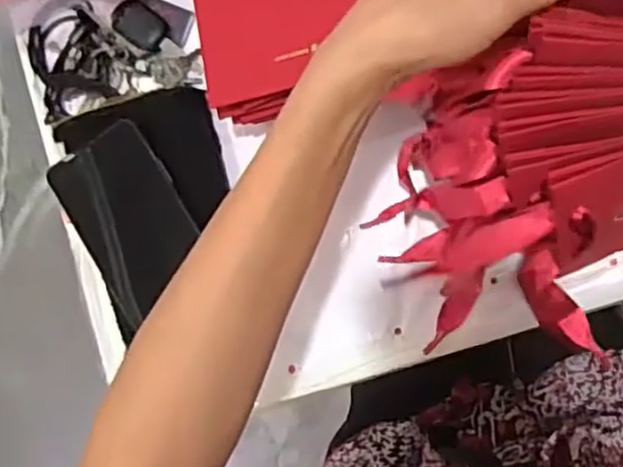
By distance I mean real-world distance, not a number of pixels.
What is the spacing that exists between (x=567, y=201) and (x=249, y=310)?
17.2 cm

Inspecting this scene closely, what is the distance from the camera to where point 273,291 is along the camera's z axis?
312mm

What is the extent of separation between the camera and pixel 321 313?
0.484 metres

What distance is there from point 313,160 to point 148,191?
0.240m

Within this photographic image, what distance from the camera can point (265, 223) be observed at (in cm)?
29.7

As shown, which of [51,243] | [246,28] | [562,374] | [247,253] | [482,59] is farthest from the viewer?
[51,243]

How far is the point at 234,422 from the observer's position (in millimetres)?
323

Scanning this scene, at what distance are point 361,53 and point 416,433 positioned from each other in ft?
1.180

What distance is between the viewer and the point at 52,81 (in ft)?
1.831

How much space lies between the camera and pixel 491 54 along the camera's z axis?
14.48 inches

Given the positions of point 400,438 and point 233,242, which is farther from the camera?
point 400,438

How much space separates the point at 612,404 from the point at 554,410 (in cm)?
4.6

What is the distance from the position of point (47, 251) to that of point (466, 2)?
446 millimetres

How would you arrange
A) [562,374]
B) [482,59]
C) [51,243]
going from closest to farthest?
[482,59], [562,374], [51,243]

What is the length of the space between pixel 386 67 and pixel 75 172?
291mm

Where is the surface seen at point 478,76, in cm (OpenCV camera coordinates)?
(9.6, -9.0, 37.3)

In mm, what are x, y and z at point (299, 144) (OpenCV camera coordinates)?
(-4, -39, 294)

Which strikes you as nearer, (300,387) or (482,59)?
(482,59)

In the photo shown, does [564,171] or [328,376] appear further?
[328,376]

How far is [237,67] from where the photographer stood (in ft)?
1.454

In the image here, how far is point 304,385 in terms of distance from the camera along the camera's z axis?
19.01 inches

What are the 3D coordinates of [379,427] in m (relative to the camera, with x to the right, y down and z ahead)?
(0.058, 0.163, 0.556)

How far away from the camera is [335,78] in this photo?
29.1 cm
